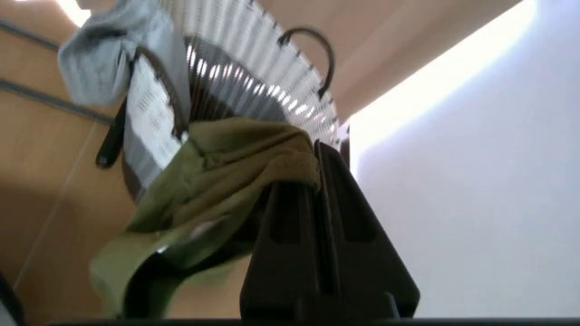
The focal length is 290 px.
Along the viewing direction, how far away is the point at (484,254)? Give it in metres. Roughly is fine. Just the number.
0.59

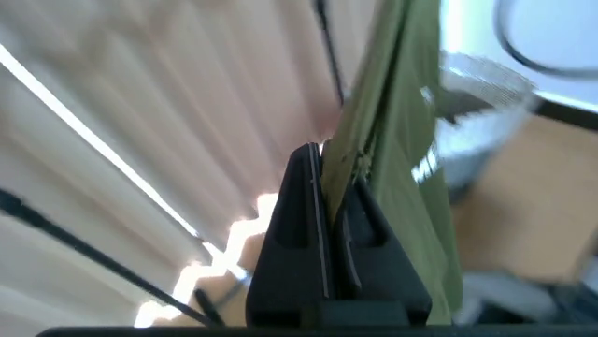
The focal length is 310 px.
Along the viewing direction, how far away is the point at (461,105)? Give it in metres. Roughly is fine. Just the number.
1.09

